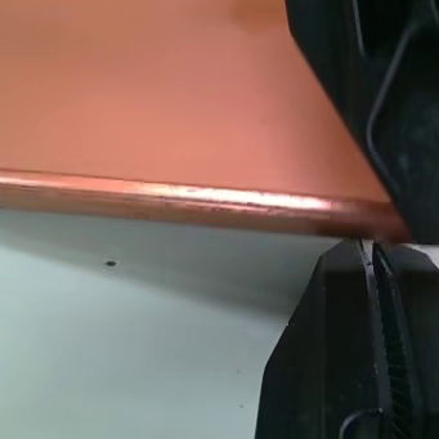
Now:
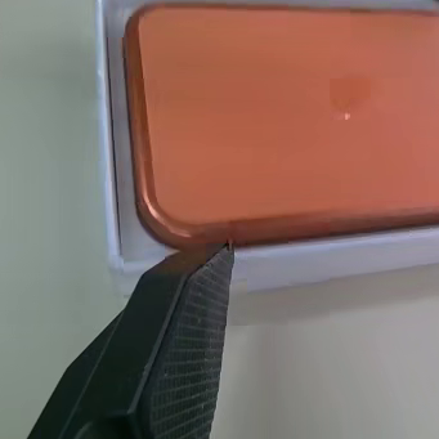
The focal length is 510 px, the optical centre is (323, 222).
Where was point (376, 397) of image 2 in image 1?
out of view
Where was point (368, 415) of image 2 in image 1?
out of view
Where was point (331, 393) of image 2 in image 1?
out of view
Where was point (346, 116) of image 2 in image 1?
out of view
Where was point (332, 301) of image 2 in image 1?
out of view
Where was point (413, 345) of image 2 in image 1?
out of view
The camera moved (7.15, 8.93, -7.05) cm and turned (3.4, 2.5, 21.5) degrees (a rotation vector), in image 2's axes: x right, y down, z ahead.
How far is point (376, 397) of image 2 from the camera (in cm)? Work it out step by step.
Match in image 1: out of view, so can't triangulate
Depth ≈ 12.5 cm
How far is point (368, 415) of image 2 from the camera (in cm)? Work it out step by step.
Match in image 1: out of view, so can't triangulate
Depth ≈ 12.1 cm
